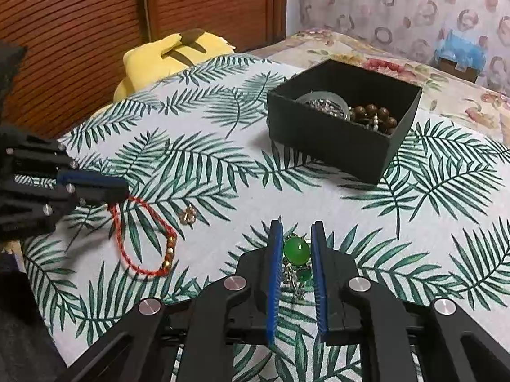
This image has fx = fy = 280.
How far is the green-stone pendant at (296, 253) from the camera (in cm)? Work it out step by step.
True span ≈ 1.4 cm
Endpoints: (296, 235), (296, 267)
Apparent span = 267 - 235 = 32 px
Depth = focal length · true span / apparent span = 280 · 1.4 / 32 = 12.2 cm
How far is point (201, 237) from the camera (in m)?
0.202
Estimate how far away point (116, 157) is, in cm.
26.9
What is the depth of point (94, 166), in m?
0.256
